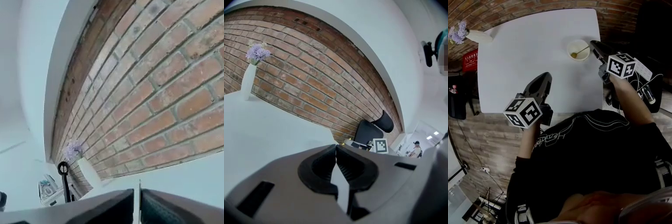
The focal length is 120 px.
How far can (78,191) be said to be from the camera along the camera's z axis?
5.073ft

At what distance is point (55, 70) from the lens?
2.134ft

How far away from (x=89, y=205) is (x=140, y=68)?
15.42 inches

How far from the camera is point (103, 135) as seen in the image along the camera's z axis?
0.63 metres

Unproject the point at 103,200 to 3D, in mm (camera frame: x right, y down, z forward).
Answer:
(-9, 67, 75)

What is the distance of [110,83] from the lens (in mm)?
499

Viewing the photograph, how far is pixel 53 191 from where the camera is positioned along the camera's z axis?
180.1 cm

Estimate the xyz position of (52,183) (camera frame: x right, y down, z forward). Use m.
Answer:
(-1.179, 1.289, 1.907)

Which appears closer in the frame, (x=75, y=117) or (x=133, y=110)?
(x=133, y=110)

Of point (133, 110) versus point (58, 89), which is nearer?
point (133, 110)

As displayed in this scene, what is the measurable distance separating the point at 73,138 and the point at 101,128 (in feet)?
1.55

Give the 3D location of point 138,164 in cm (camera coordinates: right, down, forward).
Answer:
(11.8, 24.3, 49.1)

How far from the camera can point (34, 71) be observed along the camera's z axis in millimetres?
874

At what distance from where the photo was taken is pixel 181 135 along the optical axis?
0.32m

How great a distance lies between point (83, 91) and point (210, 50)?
0.61 meters

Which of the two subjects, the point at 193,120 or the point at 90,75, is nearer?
the point at 193,120

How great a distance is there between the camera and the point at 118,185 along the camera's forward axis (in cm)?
51.0

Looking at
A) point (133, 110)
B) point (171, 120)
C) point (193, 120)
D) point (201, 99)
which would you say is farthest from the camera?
point (133, 110)

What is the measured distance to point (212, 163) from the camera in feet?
0.70

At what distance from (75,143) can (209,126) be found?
0.64 meters

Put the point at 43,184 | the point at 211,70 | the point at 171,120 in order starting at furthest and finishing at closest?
the point at 43,184
the point at 171,120
the point at 211,70

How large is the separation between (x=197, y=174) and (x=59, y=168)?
5.491 ft

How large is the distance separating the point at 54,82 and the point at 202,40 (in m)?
0.76
